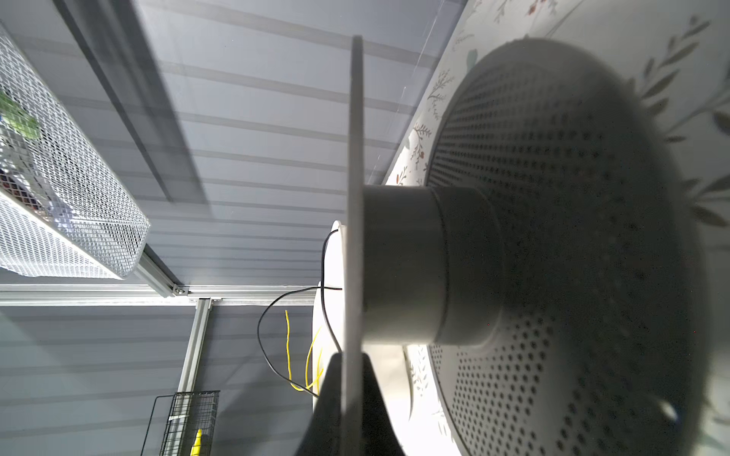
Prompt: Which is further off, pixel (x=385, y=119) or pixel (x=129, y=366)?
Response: pixel (x=129, y=366)

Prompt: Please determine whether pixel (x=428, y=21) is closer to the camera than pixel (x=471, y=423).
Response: no

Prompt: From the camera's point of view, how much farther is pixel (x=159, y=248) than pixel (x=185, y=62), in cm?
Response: 30.6

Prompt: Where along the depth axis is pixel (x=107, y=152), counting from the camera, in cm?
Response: 34.1

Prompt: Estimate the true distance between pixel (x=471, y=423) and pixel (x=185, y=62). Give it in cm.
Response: 36.1

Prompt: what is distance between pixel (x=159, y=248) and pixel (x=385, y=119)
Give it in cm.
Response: 55.2

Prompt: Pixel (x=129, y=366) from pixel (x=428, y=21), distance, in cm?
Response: 93.8

